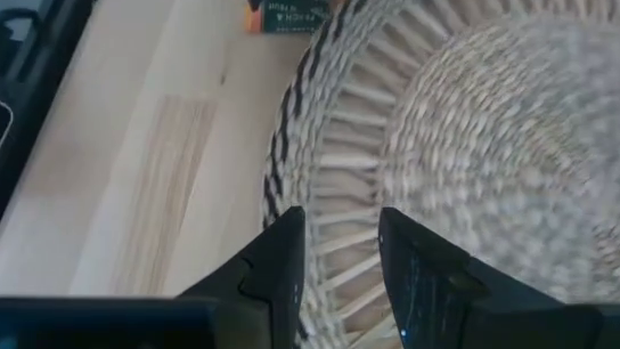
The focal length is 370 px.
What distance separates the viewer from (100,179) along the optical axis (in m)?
0.19

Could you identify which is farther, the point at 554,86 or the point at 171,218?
the point at 554,86

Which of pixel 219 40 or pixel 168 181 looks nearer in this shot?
pixel 168 181

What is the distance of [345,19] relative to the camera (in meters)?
0.22

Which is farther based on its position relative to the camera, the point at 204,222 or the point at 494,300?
the point at 204,222

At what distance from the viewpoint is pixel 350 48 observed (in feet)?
0.72

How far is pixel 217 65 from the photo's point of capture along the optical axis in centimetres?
21.4

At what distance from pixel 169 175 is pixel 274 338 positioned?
0.15 meters

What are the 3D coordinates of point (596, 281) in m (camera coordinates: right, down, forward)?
(0.152, 0.056, 0.193)

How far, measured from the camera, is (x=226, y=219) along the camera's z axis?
7.50 inches

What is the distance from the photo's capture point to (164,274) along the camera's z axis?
182mm

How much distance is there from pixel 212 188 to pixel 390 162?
0.317 feet

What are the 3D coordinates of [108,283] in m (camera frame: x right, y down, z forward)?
(-0.098, 0.053, 0.179)

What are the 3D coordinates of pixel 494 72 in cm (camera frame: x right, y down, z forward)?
(11.1, -6.2, 22.1)

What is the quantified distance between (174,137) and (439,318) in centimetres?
17.1

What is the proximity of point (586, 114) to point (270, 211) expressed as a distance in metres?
0.20

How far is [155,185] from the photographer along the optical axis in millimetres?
194

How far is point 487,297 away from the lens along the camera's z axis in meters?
0.06

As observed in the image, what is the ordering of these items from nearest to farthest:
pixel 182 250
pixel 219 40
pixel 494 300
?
pixel 494 300 < pixel 182 250 < pixel 219 40

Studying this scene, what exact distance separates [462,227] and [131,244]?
0.560ft

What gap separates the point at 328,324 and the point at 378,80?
0.14 metres

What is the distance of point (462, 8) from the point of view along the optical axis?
0.23m

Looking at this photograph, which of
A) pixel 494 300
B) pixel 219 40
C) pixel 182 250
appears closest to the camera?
pixel 494 300
